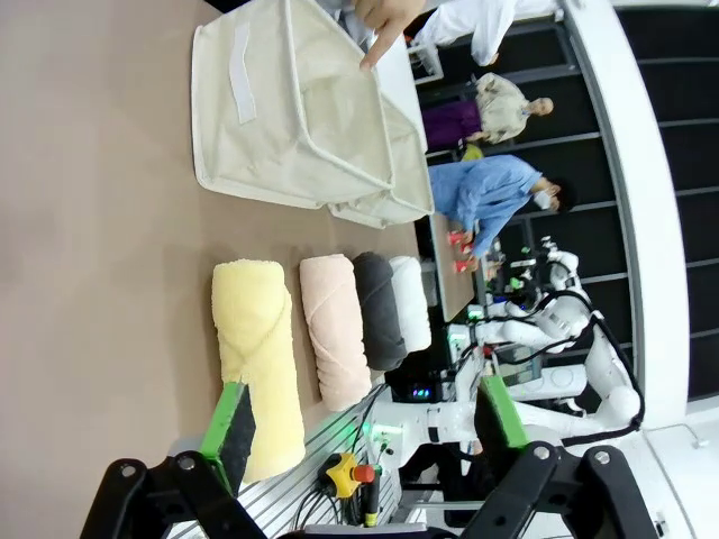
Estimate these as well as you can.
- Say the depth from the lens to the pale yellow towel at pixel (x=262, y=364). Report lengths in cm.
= 37.0
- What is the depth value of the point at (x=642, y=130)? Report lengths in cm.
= 332.1
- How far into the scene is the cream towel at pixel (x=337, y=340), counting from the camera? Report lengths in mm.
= 542
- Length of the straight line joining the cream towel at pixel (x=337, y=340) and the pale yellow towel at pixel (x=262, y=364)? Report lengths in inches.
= 7.2
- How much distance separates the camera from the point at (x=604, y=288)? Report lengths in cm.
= 393.1
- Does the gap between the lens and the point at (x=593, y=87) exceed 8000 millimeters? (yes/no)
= No.
